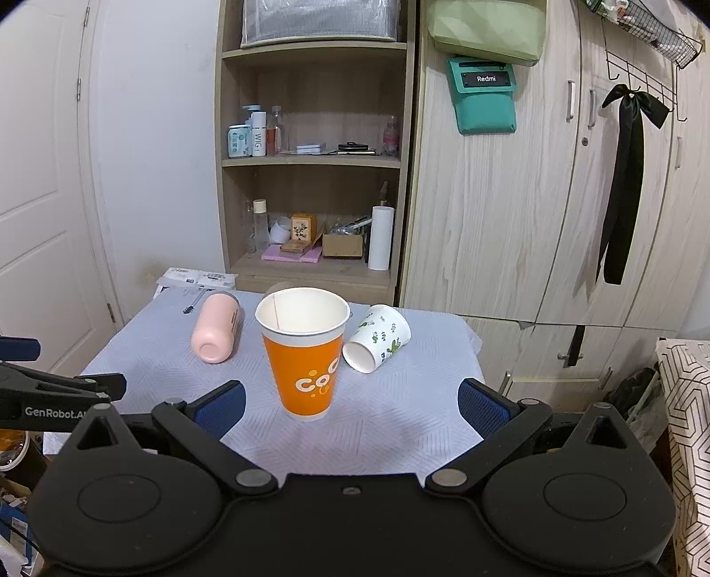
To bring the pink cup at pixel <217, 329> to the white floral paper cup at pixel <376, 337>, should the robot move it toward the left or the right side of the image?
right
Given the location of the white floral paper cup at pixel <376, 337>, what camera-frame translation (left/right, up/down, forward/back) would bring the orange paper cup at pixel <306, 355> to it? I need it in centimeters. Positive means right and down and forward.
(7.5, -0.5, 12.6)
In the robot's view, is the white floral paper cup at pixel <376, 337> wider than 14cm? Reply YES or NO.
NO
